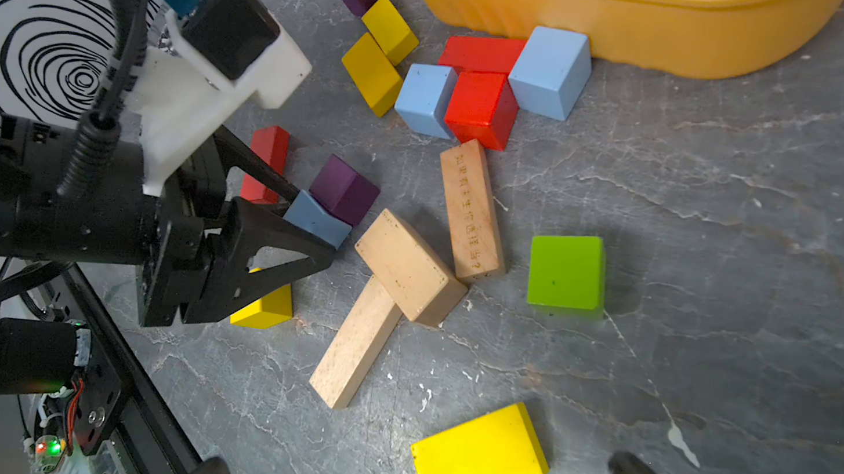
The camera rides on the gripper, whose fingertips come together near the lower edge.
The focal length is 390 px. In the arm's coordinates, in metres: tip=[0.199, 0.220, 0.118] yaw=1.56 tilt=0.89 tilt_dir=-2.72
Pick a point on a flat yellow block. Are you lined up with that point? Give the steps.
Flat yellow block: pixel (478, 458)
Spot straight below the gripper: (519, 437)
Gap right in the picture ≈ -0.019 m
Gap up in the picture ≈ -0.009 m
Picture right, in the arm's axes = (cos(yaw), sin(yaw)) = (cos(1.56), sin(1.56)) = (0.011, 1.000)
Picture up, in the arm's axes = (-sin(yaw), cos(yaw)) = (-1.000, 0.011)
Move = gap right × picture right + gap up × picture up = -0.019 × (0.011, 1.000) + (-0.009) × (-1.000, 0.011) = (0.009, -0.019) m
Goal = tip + move = (0.199, 0.220) + (0.009, -0.019) = (0.208, 0.201) m
Distance to move = √(0.009² + (-0.019)²) = 0.021 m
Lined up (within 0.02 m)? 0.021 ≥ 0.02, so no
